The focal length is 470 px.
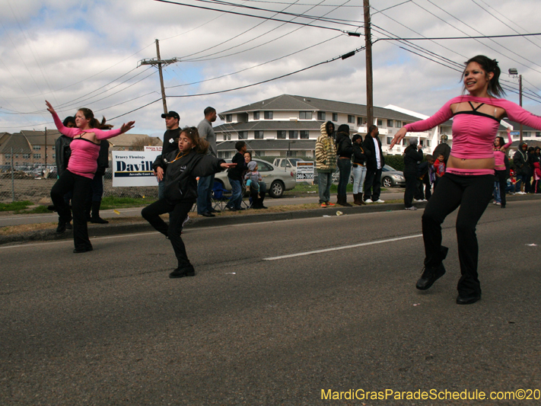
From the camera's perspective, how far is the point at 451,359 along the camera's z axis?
10.2 feet

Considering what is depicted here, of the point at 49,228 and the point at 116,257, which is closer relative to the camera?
the point at 116,257

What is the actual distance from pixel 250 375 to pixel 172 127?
642cm

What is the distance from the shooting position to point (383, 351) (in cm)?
322

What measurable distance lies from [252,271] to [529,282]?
2.98 m

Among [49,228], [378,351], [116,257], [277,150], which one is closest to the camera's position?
[378,351]

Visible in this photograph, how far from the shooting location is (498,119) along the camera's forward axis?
413 cm

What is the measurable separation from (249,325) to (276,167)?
51.1 feet

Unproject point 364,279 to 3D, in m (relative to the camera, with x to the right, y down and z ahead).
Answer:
(1.02, 0.83, 5.16)

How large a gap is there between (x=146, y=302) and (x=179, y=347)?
3.88 feet

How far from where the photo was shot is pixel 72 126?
840 cm

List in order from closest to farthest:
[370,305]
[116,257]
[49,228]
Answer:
[370,305]
[116,257]
[49,228]

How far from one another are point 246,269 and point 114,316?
198 cm

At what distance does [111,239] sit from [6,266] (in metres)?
2.30

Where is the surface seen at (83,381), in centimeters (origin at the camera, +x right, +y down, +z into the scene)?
(-114, 108, 282)

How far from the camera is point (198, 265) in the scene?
5.87 metres

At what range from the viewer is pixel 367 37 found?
61.9 feet

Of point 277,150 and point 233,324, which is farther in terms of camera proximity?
point 277,150

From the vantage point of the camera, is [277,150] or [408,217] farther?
[277,150]

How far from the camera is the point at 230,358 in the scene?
313 cm

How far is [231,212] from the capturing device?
10.9 metres

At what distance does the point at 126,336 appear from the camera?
3.53m

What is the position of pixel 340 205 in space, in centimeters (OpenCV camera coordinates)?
(182, 6, 1224)
